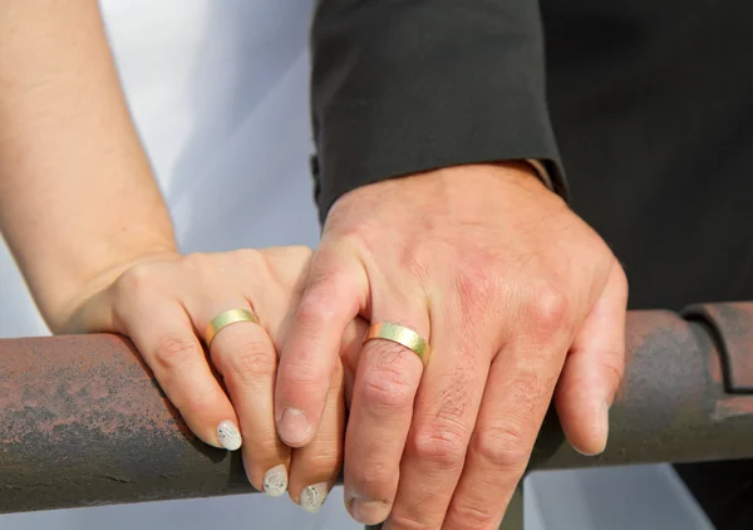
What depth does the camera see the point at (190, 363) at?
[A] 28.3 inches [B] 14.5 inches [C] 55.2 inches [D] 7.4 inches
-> B
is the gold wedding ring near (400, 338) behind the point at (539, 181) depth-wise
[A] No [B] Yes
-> A
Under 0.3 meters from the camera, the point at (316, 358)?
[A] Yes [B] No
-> B
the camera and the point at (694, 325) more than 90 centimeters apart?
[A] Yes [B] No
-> B
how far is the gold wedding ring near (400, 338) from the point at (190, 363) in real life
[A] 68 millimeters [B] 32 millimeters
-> A
